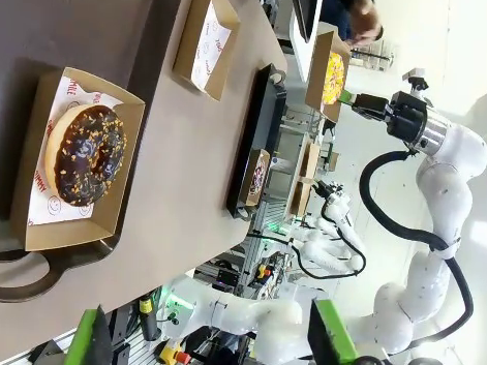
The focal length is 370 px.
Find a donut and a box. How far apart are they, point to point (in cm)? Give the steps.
Donut: at (87, 143), depth ≈ 29.3 cm
Box: at (52, 236), depth ≈ 30.3 cm
Offset across the image ≈ 8.7 cm
Depth offset = 30.3 − 29.3 = 1.0 cm
Total distance = √(offset across the image² + depth offset²) = √(8.7² + 1.0²) = 8.8 cm
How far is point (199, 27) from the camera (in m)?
0.461
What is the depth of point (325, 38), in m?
0.578
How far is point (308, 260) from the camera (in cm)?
250.0
